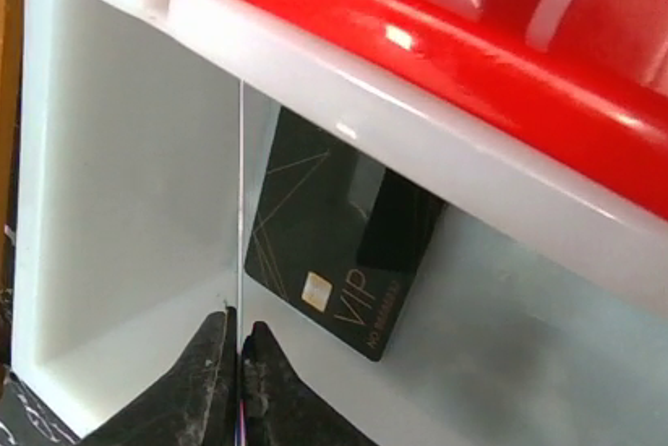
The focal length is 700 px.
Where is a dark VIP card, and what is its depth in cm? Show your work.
Location: (346, 218)
Endpoints: (260, 195), (412, 281)
Span in pixels = sqrt((412 - 260)^2 + (281 - 195)^2) = 175 px
Actual span ≈ 5.2 cm
Depth = focal length * actual span / span in pixels = 700 * 5.2 / 175 = 20.8 cm
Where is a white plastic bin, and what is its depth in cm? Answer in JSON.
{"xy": [594, 339], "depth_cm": 16.4}
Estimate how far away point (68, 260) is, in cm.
16.1
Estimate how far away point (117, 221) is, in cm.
16.7
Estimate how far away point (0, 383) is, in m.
0.373
